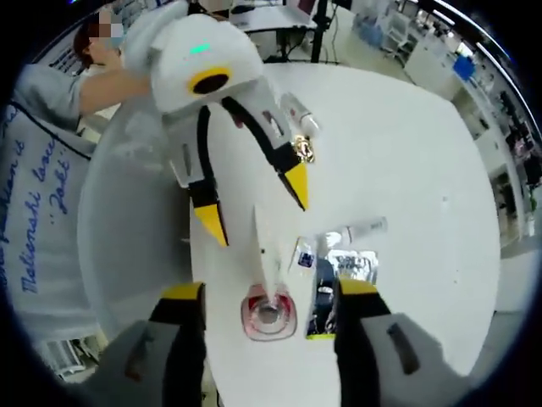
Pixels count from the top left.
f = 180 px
distance from camera to point (307, 52)? Answer: The camera is 150.5 cm from point (307, 52).
distance from camera to point (210, 283)? Answer: The camera is 25.9 cm from point (210, 283).
distance from camera to point (126, 136)? Answer: The camera is 22.2 cm from point (126, 136).
distance from camera to point (372, 228)? Answer: The camera is 25.0 cm from point (372, 228).
